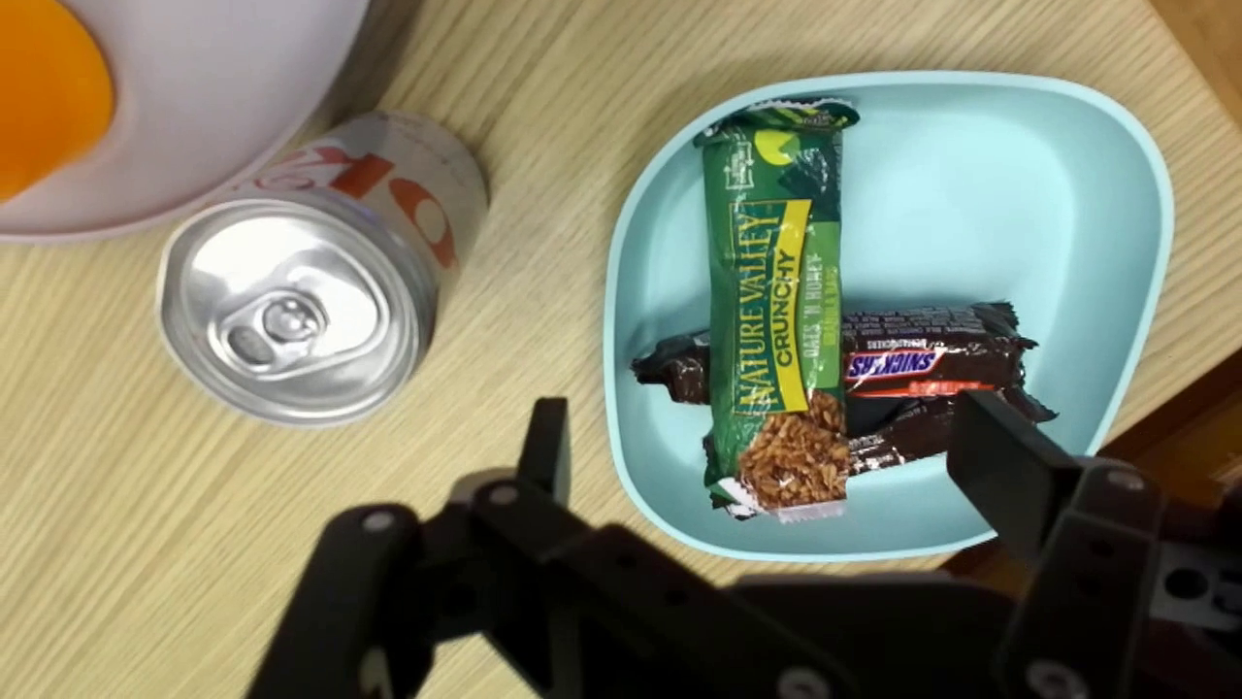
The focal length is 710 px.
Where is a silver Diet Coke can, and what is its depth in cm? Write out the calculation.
Position in the image: (308, 270)
Endpoints: (265, 170), (405, 380)
Apparent span = √((405 − 265)² + (380 − 170)²) = 252 px
True span ≈ 5.3 cm
Distance from the camera = focal length × true span / apparent span = 710 × 5.3 / 252 = 14.9 cm
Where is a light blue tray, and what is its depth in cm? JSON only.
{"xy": [1006, 190], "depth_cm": 24.9}
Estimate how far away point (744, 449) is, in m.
0.23
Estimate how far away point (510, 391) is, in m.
0.28
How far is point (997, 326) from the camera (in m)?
0.25
